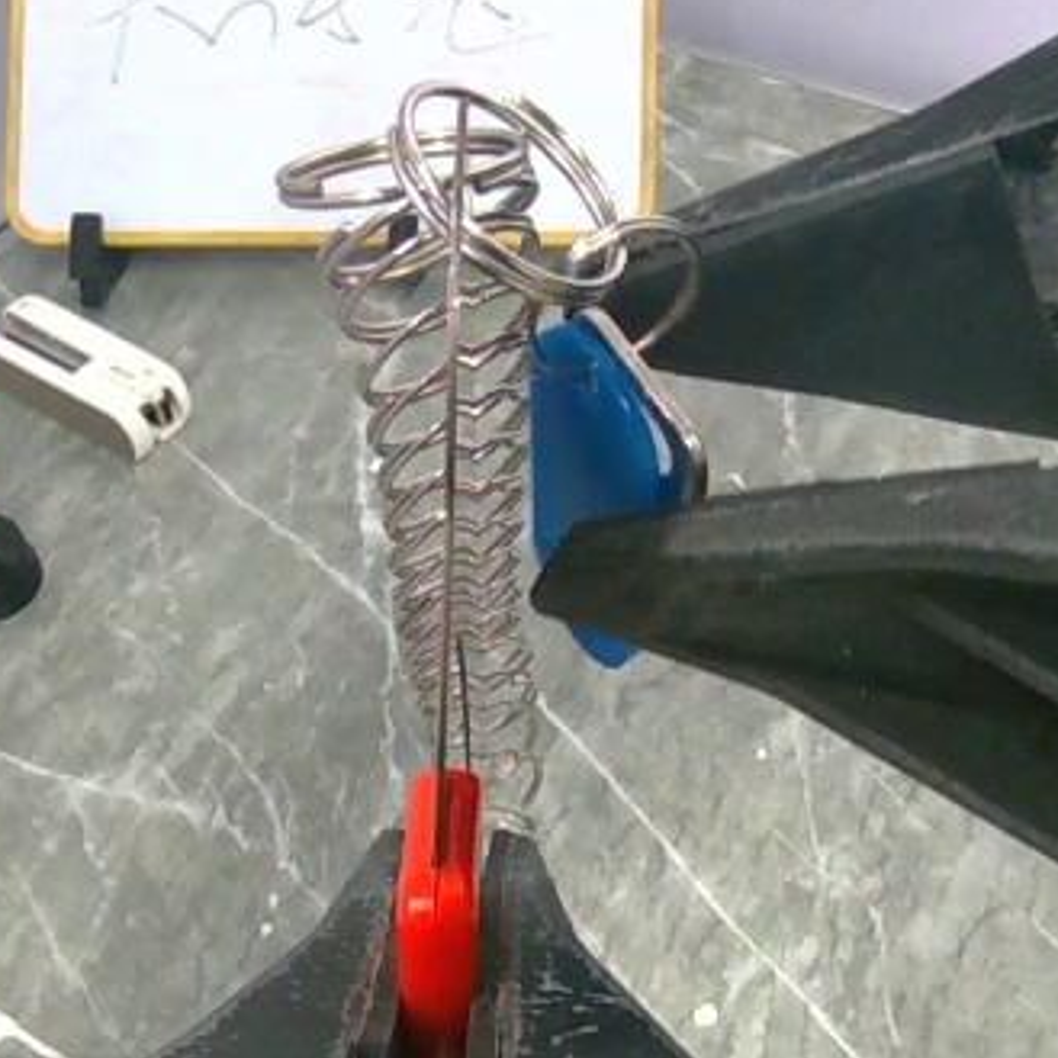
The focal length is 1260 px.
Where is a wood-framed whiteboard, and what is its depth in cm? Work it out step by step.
Pixel: (188, 59)
Opposite edges: (11, 86), (654, 86)
Apparent size = 654 - 11 = 643 px
Physical size ≈ 29.7 cm
Depth = focal length × physical size / apparent size = 1260 × 29.7 / 643 = 58.2 cm
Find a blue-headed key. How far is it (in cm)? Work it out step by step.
Pixel: (619, 445)
Opposite edges: (547, 332), (624, 513)
Apparent size = √((624 - 547)² + (513 - 332)²) = 197 px
Physical size ≈ 2.0 cm
Depth = focal length × physical size / apparent size = 1260 × 2.0 / 197 = 12.8 cm
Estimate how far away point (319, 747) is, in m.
0.453
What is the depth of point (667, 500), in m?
0.126
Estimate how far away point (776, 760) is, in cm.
44.0
